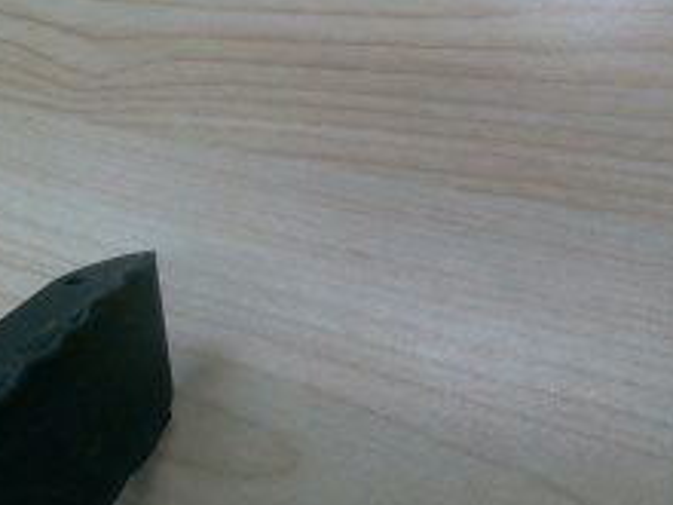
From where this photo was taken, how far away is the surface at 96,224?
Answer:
11.7 cm
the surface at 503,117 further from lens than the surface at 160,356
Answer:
yes
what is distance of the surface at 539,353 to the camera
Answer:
9.8 cm
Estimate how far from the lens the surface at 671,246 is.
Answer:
10.2 cm
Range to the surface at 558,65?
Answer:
12.0 cm
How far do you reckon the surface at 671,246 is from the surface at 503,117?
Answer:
3.7 cm
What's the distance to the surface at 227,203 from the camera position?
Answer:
11.6 cm
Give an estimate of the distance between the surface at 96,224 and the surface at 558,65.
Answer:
8.6 cm
